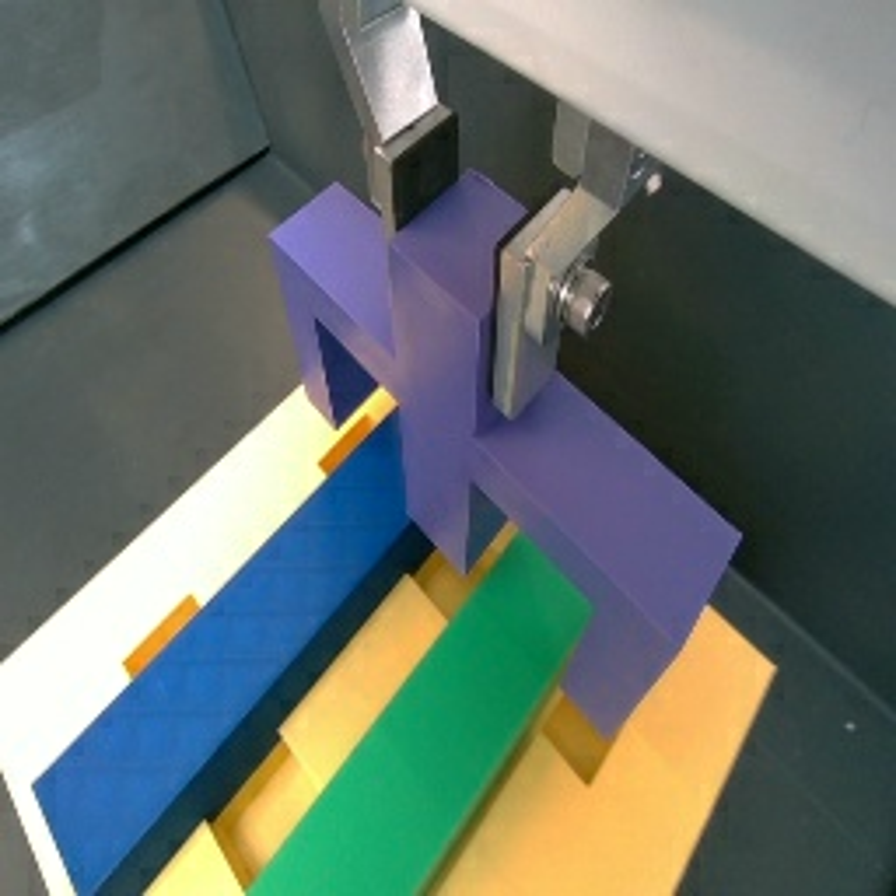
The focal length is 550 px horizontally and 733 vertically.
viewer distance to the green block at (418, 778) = 7in.
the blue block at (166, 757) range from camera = 7in.
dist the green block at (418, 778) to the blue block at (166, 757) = 3in.
